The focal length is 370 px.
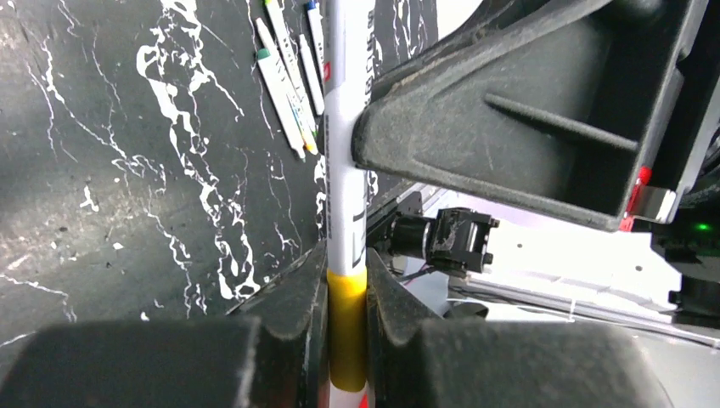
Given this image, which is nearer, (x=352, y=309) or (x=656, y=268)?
(x=352, y=309)

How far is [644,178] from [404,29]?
49.6cm

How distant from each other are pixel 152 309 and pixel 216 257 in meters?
0.061

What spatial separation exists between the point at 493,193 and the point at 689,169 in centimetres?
6.4

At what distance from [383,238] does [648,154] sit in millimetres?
430

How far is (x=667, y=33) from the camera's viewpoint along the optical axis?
99mm

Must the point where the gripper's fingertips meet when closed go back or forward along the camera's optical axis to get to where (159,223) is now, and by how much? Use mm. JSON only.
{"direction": "forward", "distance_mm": 110}

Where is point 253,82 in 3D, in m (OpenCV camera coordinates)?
(-0.087, -0.108, 0.317)

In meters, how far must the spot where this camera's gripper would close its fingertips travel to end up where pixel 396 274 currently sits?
0.457

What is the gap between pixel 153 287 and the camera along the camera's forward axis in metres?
0.260

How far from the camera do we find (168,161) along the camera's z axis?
261mm

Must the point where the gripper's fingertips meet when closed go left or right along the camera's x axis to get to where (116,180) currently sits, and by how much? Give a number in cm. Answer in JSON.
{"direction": "left", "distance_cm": 15.0}

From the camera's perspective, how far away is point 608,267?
1.328ft

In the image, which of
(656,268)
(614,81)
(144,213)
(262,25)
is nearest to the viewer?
(614,81)

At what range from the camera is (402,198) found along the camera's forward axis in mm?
581

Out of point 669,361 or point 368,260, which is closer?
point 368,260

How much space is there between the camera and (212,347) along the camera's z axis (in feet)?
0.105

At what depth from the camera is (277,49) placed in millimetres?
334

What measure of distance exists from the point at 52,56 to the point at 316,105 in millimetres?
224

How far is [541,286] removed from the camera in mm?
754

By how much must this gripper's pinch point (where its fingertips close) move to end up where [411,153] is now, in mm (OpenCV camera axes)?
(15, -31, -67)

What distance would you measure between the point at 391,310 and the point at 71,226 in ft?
0.723

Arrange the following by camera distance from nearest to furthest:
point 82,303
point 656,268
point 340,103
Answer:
point 340,103, point 82,303, point 656,268

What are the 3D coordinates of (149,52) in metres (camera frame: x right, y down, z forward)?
(-0.136, -0.103, 0.242)

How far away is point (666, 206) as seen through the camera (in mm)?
103

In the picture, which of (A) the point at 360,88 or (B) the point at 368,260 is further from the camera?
(B) the point at 368,260

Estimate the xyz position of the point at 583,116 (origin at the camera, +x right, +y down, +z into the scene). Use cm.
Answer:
(6.9, -2.7, 10.9)
